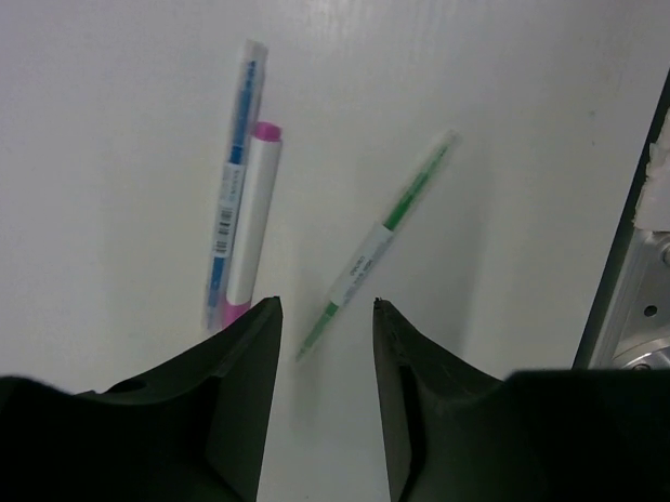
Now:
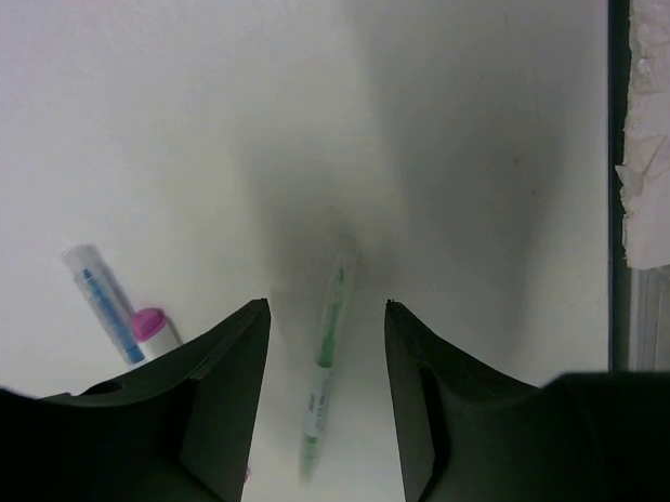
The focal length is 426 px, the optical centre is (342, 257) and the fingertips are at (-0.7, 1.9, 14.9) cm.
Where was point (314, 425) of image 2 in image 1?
[344, 293]
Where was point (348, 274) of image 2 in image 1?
[447, 150]
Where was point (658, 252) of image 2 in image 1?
[658, 217]
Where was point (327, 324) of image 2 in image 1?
[408, 190]
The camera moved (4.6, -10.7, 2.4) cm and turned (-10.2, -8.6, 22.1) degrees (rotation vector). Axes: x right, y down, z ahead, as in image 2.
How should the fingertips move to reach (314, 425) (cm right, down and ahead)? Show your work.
Same point in image 1: (344, 293)
Lens distortion: small
With the camera's turn undone = (344, 293) rotated by (10.2, 8.6, -22.1) degrees = (406, 203)
Shift in y = 203 - 425 = -222 px
Pixels from centre = 203 - 257 = -54 px
Depth = (focal length · move down - pixels from centre · move ahead) / shift = (426 · (-10.7) - (-54) · 2.4) / (-222) = (-4558.2 - (-129.6)) / (-222) = -4428.6 / (-222) = 19.9 cm
Right of the camera = (x - centre x) · depth / focal length = (314 - 342) · 19.9 / 426 = -1.3 cm
Down from the camera = (y - centre y) · depth / focal length = (425 - 257) · 19.9 / 426 = 7.8 cm
Offset = (right, down, depth) - fingertips = (-1.3, 7.8, 19.9) - (-0.7, 1.9, 14.9) = (-0.6, 5.9, 5.0) cm
Between the fingers? no
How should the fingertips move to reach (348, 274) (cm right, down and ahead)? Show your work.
Same point in image 1: (447, 150)
Lens distortion: small
With the camera's turn undone = (447, 150) rotated by (10.2, 8.6, -22.1) degrees = (457, 10)
Shift in y = 10 - 274 = -264 px
Pixels from centre = 10 - 257 = -247 px
Depth = (focal length · move down - pixels from centre · move ahead) / shift = (426 · (-10.7) - (-247) · 2.4) / (-264) = (-4558.2 - (-592.8)) / (-264) = -3965.4 / (-264) = 15.0 cm
Right of the camera = (x - centre x) · depth / focal length = (348 - 342) · 15.0 / 426 = 0.2 cm
Down from the camera = (y - centre y) · depth / focal length = (274 - 257) · 15.0 / 426 = 0.6 cm
Offset = (right, down, depth) - fingertips = (0.2, 0.6, 15.0) - (-0.7, 1.9, 14.9) = (0.9, -1.3, 0.1) cm
Between the fingers? maybe
